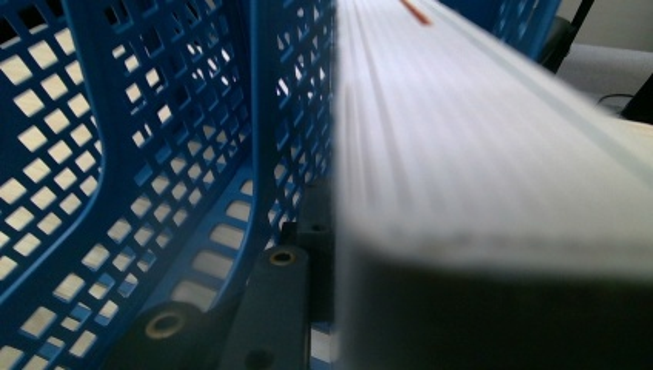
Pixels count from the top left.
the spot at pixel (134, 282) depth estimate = 21.4cm.
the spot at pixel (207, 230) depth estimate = 25.5cm.
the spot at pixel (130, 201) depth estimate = 18.5cm.
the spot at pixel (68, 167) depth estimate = 23.3cm.
